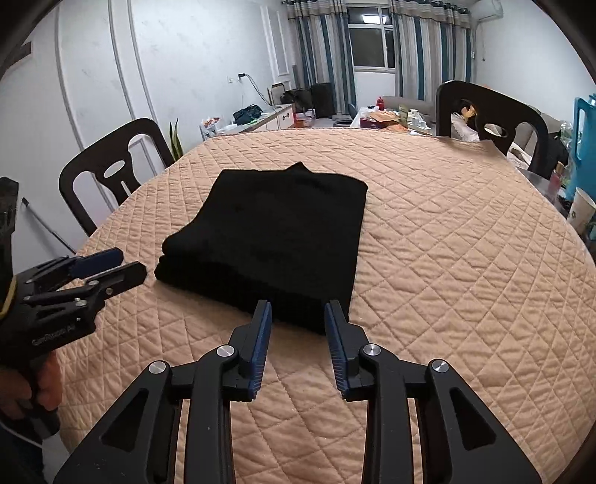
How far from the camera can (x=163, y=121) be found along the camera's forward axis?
53.45 inches

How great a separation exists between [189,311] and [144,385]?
15.5 centimetres

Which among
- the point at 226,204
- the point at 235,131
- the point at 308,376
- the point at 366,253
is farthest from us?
the point at 235,131

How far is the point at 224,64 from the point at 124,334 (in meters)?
2.674

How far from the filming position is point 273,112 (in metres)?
2.289

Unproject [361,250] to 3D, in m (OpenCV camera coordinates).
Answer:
(0.065, 0.001, 0.225)

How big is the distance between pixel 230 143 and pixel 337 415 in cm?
64.1

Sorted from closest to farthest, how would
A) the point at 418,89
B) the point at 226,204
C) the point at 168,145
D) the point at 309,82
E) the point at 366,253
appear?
the point at 366,253, the point at 226,204, the point at 168,145, the point at 418,89, the point at 309,82

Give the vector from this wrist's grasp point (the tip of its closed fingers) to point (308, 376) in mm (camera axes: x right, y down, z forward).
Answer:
(7, 55, 17)

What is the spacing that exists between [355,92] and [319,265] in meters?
4.275

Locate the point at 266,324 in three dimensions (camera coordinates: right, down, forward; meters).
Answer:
(-0.014, 0.035, 0.102)

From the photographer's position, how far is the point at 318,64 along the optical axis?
3084 millimetres

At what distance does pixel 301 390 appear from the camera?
13.9 centimetres

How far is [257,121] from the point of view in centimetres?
203.5

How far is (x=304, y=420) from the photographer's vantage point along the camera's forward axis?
0.123 m

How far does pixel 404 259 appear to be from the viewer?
20.9 centimetres

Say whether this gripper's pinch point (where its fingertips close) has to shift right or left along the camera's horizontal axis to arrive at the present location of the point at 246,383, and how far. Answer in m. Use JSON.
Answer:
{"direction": "left", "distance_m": 0.019}

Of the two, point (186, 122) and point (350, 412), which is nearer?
point (350, 412)

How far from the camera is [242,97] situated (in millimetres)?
2198

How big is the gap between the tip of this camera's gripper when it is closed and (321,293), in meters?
0.036

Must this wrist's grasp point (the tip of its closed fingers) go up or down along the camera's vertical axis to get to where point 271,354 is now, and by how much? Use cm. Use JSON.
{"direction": "down", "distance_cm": 4.4}

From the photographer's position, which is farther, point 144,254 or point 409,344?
point 144,254

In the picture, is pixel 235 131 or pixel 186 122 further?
pixel 235 131

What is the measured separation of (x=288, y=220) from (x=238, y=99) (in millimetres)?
2621

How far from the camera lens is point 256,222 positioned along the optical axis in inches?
8.92

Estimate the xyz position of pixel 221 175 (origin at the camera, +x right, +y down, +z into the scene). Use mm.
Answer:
(-106, -104, 300)

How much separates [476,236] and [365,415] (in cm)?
23.3
